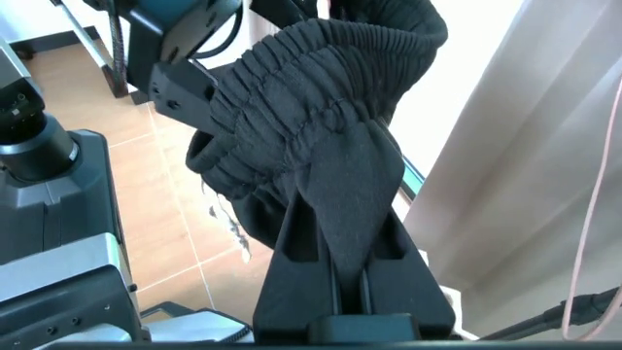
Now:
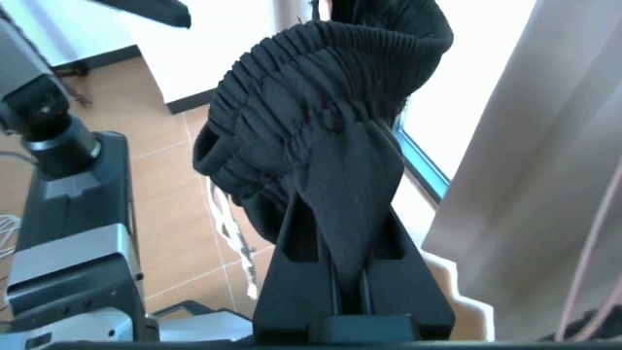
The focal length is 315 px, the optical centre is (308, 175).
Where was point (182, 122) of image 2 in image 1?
[146, 114]
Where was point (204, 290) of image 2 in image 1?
[181, 289]
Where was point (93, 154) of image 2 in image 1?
[71, 156]
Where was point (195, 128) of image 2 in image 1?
[163, 121]
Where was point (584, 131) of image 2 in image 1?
[554, 135]
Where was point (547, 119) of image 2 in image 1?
[519, 121]
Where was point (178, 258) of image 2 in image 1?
[149, 257]
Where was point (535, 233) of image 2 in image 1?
[504, 226]
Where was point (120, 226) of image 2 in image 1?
[108, 235]
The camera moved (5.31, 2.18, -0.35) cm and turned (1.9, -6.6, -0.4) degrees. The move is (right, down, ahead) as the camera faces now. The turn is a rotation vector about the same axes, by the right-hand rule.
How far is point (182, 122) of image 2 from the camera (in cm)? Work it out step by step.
In image 1: (146, 114)
Lens distortion: small
With the camera's turn undone = (146, 114) rotated by (-1.9, 6.6, 0.4) degrees = (191, 127)
Shift in x = 191 - 182 = 9 px, too small to triangulate
Estimated depth: about 188.3 cm
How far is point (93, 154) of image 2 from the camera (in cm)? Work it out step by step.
In image 1: (71, 156)
Lens distortion: small
With the camera's turn undone = (71, 156) rotated by (-1.9, 6.6, 0.4) degrees = (124, 166)
Shift in x = 124 - 93 = 31 px
Pixels from centre = 124 - 308 = -184 px
Depth = (focal length * move right - pixels from centre * move ahead) / shift = (315 * 5.31 - (-184) * (-0.35)) / 31 = (1672.65 - 64.4) / 31 = 1608.25 / 31 = 51.9 cm
